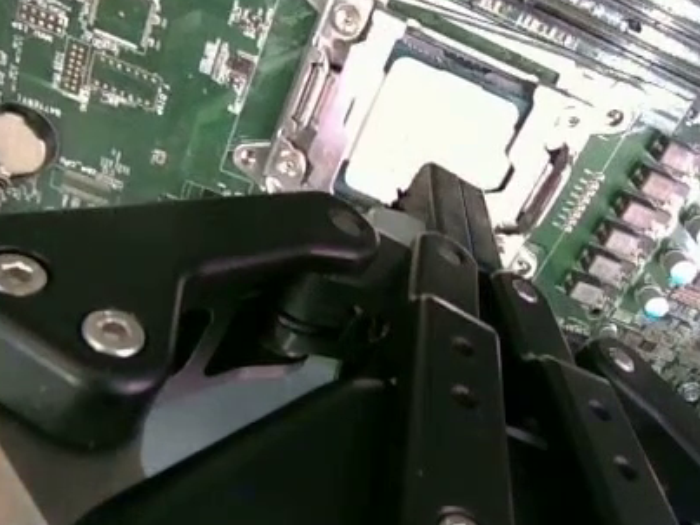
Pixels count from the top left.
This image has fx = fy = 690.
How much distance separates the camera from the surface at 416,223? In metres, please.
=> 0.140 metres
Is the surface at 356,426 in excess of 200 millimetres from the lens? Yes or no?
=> no
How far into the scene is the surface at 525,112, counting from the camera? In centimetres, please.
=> 19.2 centimetres
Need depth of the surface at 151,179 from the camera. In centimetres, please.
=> 22.0 centimetres
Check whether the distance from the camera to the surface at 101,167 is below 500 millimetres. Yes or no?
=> yes
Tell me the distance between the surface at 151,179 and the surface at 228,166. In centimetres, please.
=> 2.5 centimetres
